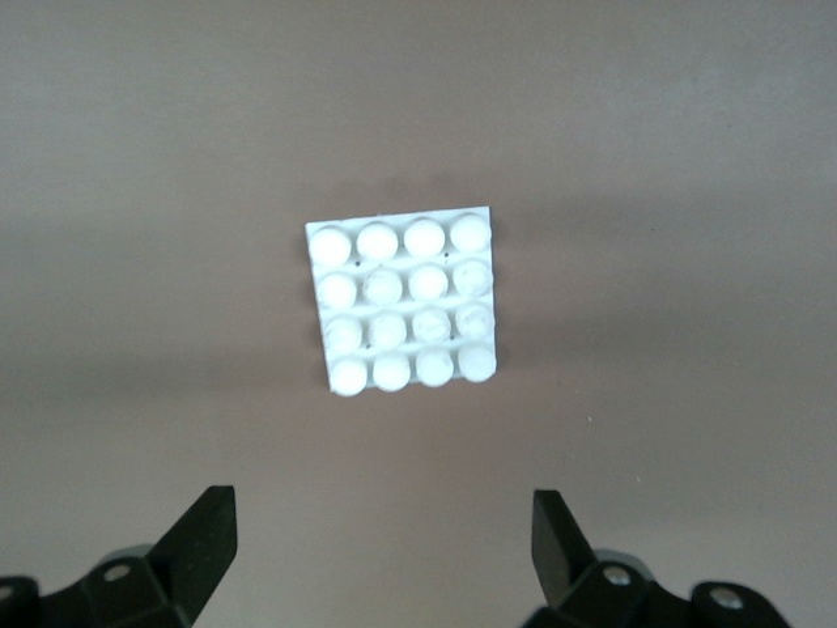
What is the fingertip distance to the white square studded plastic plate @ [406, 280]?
approx 218 mm

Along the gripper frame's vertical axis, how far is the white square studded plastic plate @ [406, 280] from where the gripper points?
up: 61 mm

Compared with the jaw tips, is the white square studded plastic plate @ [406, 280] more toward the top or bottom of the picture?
top

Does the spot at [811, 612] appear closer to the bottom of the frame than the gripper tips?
yes

